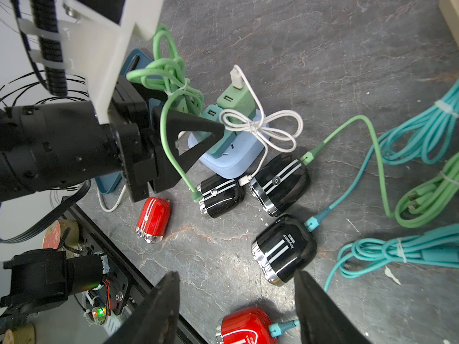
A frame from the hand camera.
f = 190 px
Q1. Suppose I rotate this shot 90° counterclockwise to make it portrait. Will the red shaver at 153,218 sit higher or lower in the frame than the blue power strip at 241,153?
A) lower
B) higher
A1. A

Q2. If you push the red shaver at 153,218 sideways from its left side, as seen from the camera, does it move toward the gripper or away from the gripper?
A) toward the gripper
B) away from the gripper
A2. A

